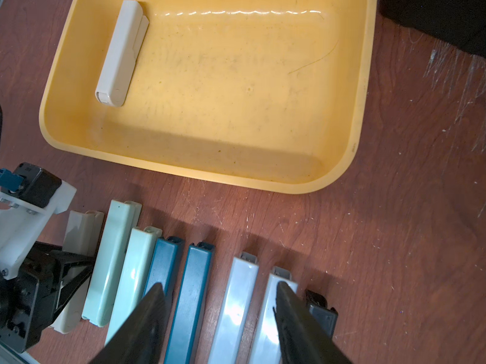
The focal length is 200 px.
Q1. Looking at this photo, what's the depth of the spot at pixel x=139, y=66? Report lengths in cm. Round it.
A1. 29

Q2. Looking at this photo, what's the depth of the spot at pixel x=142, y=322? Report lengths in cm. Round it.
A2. 6

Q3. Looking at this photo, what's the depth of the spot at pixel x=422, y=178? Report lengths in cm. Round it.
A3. 23

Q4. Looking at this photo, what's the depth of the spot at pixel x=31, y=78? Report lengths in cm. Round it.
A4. 32

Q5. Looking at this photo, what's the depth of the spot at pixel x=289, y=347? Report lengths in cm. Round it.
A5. 7

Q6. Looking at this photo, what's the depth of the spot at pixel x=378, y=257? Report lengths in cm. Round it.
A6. 23

